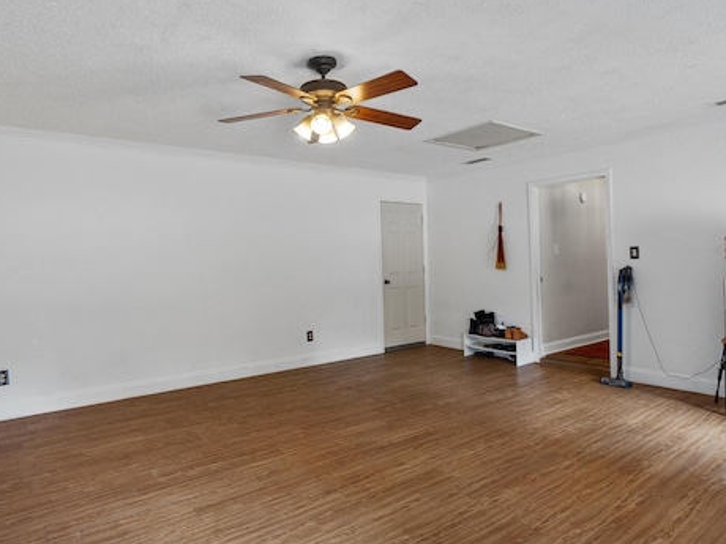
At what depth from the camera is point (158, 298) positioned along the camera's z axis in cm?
469

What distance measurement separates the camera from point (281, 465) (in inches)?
120

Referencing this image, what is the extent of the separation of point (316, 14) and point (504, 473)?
2.72 meters

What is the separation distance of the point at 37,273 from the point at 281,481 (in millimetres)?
2921

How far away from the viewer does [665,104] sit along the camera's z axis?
3715mm

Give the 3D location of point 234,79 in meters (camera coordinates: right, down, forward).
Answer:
(-0.81, -1.22, 2.93)

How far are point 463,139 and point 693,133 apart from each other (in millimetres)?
1993

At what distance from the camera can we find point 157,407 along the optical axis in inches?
167

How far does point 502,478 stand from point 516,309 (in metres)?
3.33

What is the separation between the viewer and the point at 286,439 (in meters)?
3.51

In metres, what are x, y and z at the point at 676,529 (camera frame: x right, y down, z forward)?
(1.46, 1.20, 2.32)

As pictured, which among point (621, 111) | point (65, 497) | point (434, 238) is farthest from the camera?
point (434, 238)

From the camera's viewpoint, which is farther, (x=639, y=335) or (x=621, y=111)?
(x=639, y=335)

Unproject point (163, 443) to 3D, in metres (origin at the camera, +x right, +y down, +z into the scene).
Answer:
(-1.44, 1.23, 3.43)

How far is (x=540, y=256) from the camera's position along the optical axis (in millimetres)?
5847

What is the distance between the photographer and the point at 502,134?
445 centimetres

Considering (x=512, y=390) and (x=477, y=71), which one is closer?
(x=477, y=71)

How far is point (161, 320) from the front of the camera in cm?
471

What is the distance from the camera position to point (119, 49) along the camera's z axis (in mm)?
2487

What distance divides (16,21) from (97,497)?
8.23 ft

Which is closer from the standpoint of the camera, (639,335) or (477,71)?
(477,71)

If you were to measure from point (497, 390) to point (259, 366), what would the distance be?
2553 mm

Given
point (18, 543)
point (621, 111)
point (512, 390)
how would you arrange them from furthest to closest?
1. point (512, 390)
2. point (621, 111)
3. point (18, 543)
